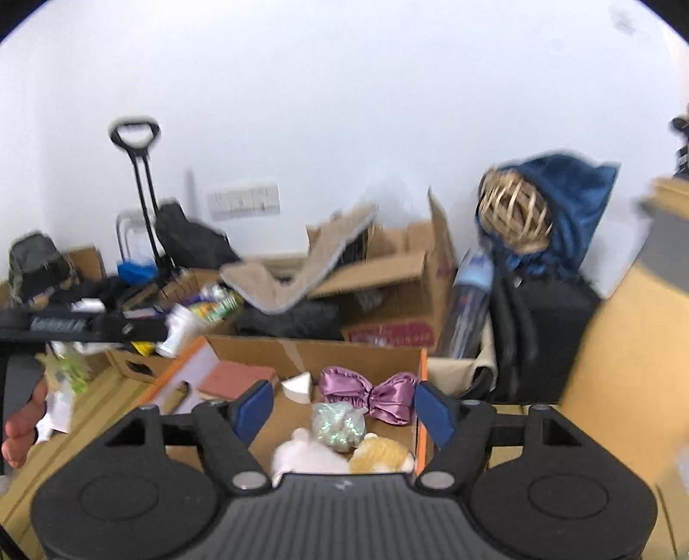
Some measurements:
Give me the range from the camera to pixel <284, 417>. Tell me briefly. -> The camera is separated from pixel <284, 417> by 392 mm.
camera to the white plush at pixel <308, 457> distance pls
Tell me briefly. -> The camera is separated from the white plush at pixel <308, 457> by 241 mm.
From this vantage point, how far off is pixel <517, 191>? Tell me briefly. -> Along the camera's viewing axis, pixel <517, 191> is 613 mm out.
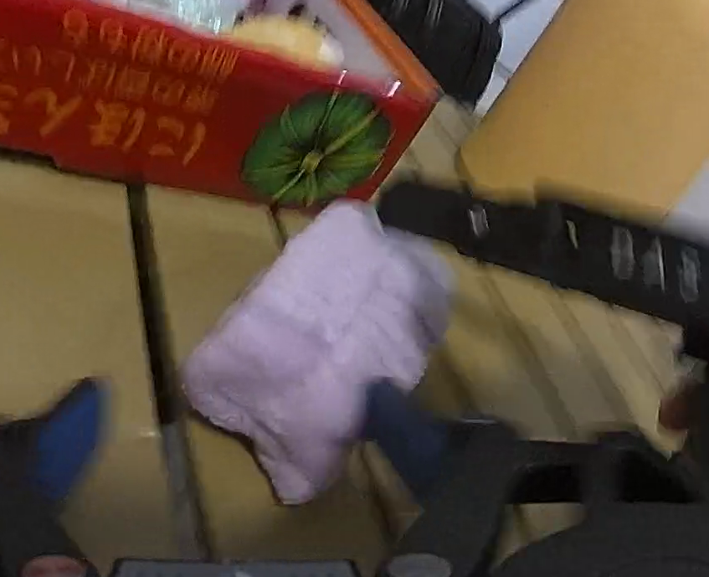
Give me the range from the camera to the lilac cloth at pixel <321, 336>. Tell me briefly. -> The camera is separated from the lilac cloth at pixel <321, 336> by 161 mm.
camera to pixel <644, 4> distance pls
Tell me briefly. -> The camera is separated from pixel <644, 4> by 290 mm.
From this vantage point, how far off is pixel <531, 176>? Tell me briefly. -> Along the camera's viewing axis, pixel <531, 176> is 355 mm out.
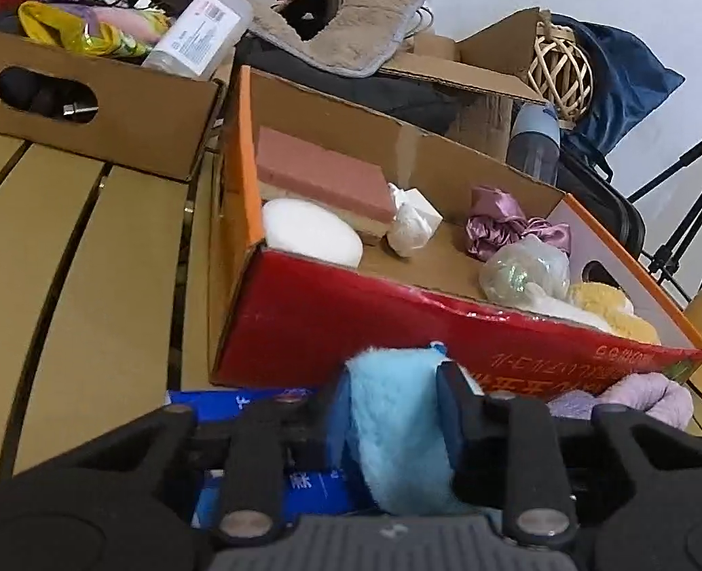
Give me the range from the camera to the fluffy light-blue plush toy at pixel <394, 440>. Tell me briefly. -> The camera is separated from the fluffy light-blue plush toy at pixel <394, 440> by 140 mm.
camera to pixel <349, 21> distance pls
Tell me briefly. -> The camera is separated from pixel <349, 21> by 510 mm.
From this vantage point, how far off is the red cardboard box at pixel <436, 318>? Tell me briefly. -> Along the camera's viewing axis, the red cardboard box at pixel <436, 318> is 195 mm out.
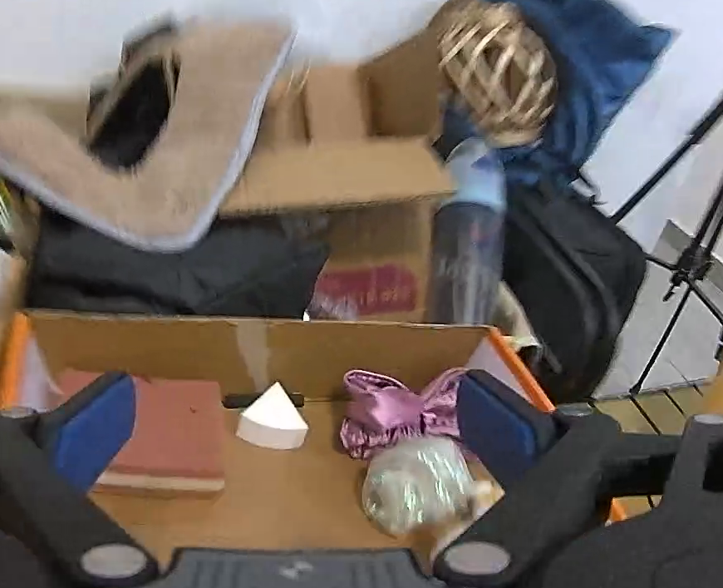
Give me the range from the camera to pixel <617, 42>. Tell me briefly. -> The camera is separated from pixel <617, 42> by 784 mm.
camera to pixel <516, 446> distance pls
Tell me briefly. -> The camera is separated from pixel <516, 446> by 113 mm.
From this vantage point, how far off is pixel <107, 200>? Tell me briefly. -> Along the camera's viewing axis, pixel <107, 200> is 430 mm out.
